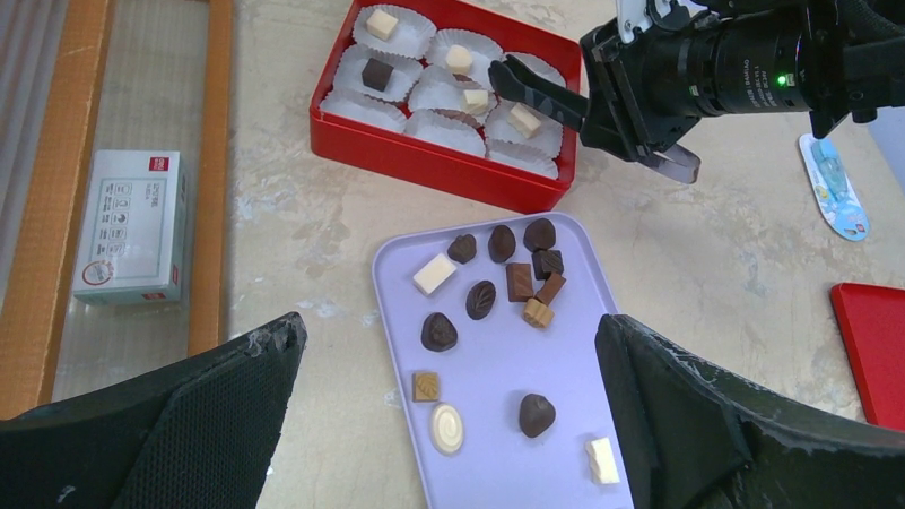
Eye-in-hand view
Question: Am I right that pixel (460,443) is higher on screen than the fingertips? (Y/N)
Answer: N

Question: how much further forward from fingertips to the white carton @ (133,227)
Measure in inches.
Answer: 6.0 in

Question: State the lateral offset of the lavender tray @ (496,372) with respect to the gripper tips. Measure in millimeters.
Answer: 17 mm to the right

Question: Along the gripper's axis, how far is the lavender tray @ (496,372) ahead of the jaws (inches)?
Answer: 4.6 in

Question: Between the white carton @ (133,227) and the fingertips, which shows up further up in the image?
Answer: the white carton @ (133,227)

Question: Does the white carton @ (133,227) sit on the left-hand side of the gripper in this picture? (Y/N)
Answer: Y

